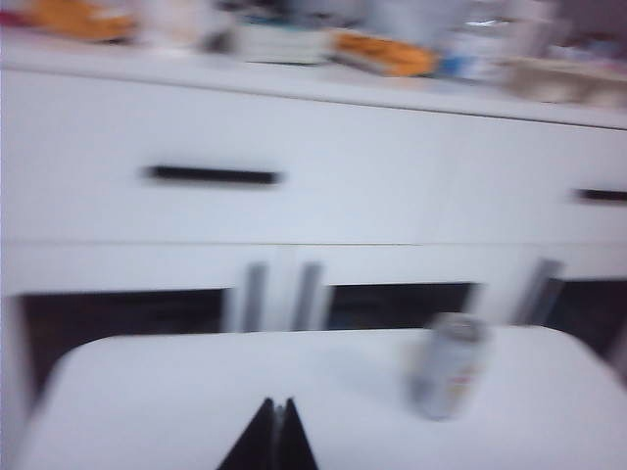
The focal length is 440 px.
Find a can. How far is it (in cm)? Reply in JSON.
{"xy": [456, 347], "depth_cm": 46.3}
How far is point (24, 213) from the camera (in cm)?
50.0
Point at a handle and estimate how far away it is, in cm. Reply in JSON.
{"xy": [183, 173], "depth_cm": 50.5}
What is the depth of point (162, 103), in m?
0.48
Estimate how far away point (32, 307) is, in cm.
56.1
